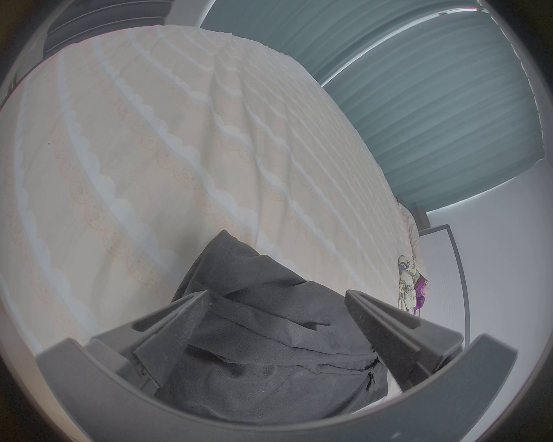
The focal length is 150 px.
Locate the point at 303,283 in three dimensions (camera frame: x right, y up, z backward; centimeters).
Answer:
(3.1, -7.0, -16.0)

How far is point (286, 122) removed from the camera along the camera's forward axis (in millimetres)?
267

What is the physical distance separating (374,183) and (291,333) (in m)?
0.75

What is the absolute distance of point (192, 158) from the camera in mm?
129

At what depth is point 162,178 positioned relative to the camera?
0.11 metres

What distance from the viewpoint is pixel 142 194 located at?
0.314 feet

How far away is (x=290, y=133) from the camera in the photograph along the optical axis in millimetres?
263

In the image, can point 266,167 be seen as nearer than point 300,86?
Yes

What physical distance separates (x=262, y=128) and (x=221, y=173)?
0.12 metres

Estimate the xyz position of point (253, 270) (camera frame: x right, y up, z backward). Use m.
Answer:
(-0.020, -0.044, -0.128)

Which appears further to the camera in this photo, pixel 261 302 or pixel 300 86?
pixel 300 86

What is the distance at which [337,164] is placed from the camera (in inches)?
14.53

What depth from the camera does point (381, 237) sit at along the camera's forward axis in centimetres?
45.6

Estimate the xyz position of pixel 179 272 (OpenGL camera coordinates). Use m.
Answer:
(-0.074, -0.040, -0.100)

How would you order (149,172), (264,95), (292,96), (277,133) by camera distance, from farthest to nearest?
(292,96), (264,95), (277,133), (149,172)

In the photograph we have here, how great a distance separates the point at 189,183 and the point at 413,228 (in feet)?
5.11

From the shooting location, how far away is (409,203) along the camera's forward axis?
56.18 inches

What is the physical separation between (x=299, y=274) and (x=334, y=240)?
107mm

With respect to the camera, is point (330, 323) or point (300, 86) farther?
point (300, 86)

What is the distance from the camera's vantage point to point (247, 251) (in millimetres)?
131

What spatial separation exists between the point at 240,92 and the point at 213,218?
0.23 meters

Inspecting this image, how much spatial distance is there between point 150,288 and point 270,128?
262 mm

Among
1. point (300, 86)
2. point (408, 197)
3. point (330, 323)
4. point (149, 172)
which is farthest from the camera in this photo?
point (408, 197)
